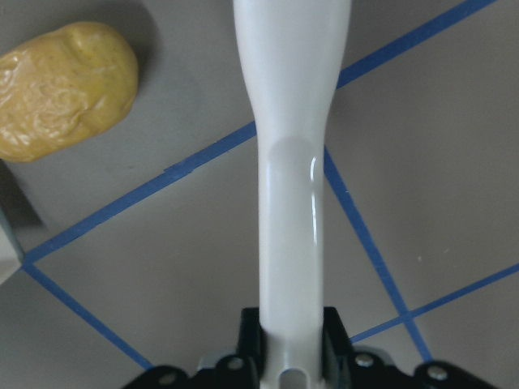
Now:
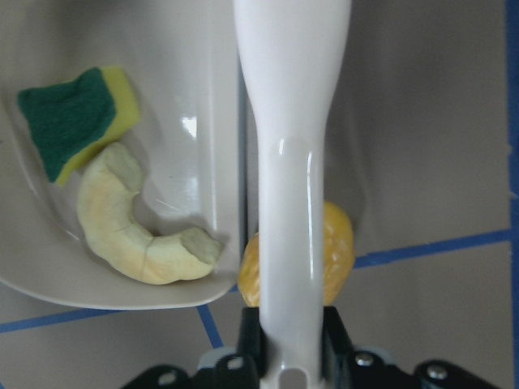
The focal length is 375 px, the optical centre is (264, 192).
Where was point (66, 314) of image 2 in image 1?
out of view
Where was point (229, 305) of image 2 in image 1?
[56, 265]
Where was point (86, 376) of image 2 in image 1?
out of view
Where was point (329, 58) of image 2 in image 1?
moved
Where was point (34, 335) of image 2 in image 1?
out of view
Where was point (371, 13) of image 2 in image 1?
out of view
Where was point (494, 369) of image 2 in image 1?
[329, 249]
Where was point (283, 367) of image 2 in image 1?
moved
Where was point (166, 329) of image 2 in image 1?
[10, 306]
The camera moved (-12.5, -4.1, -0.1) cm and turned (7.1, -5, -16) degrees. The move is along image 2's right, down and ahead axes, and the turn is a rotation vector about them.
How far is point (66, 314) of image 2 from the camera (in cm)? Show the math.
In image 1: out of view, so can't triangulate
Estimated depth ≈ 32.7 cm
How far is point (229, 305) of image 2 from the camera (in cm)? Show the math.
In image 1: (56, 265)
Lens distortion: small
Without the rotation = (56, 265) rotated by (-7.1, 5, 16) degrees = (75, 254)
Parallax in x = 75 − 229 = -154 px
Pixels from centre = 75 − 264 = -189 px
Depth = (focal length × move right − pixels from centre × move ahead) / parallax = (375 × (-12.5) − (-189) × (-0.1)) / (-154) = (-4687.5 − 18.9) / (-154) = -4706.4 / (-154) = 30.6 cm
